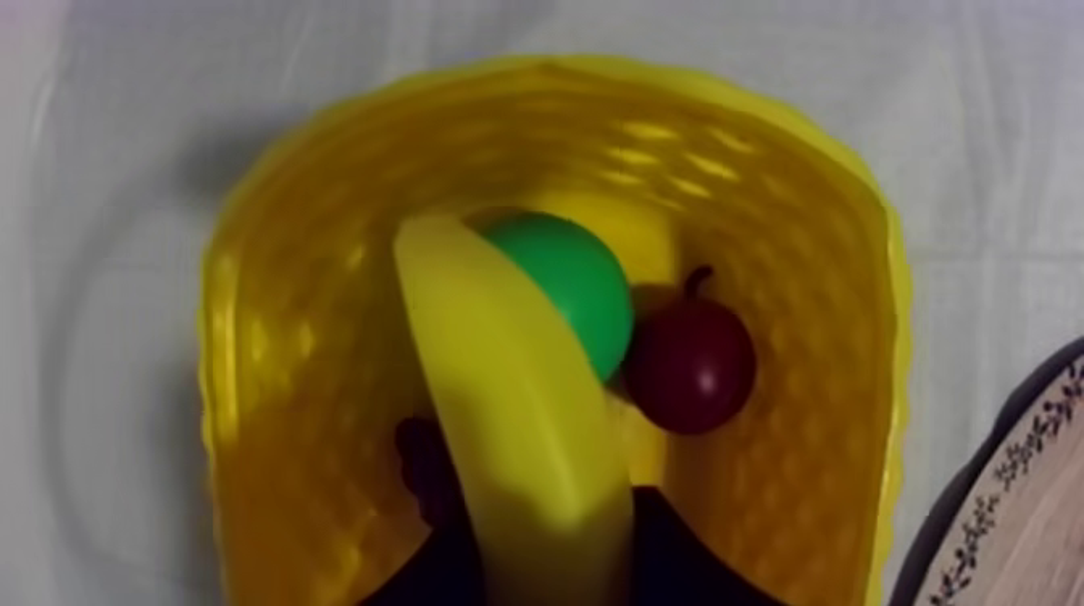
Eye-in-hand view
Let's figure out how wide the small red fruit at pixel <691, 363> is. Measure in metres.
0.048 metres

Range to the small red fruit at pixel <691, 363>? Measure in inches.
8.4 inches

